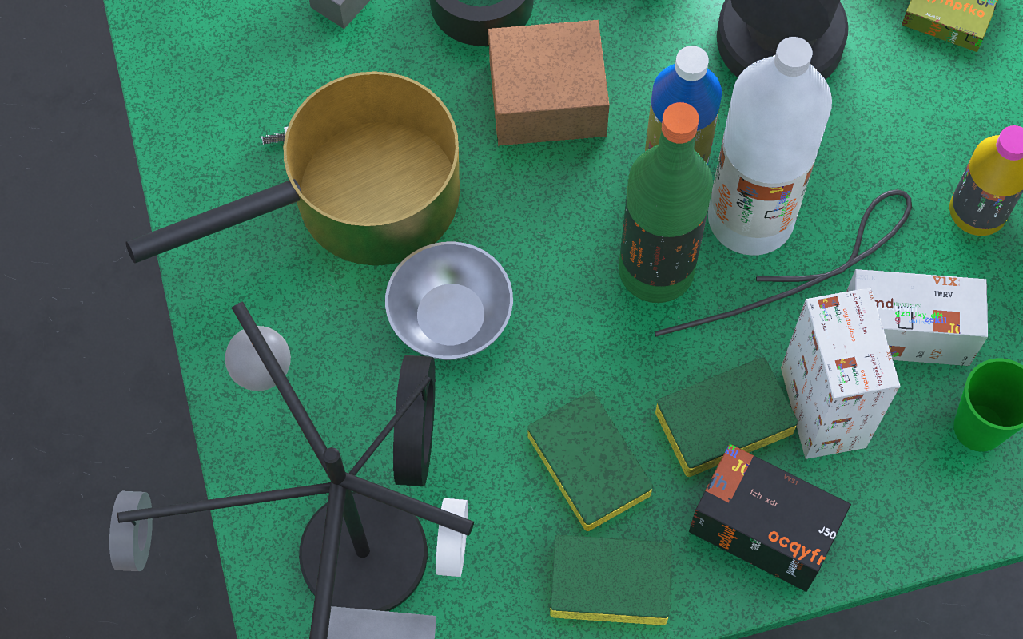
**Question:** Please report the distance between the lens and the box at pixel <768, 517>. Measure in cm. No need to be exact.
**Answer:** about 155 cm

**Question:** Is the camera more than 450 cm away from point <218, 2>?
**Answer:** no

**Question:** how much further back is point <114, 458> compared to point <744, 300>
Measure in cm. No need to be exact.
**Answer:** about 77 cm

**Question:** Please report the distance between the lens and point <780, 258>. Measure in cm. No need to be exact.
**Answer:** about 174 cm

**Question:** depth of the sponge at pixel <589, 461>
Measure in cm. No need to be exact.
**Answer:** about 163 cm

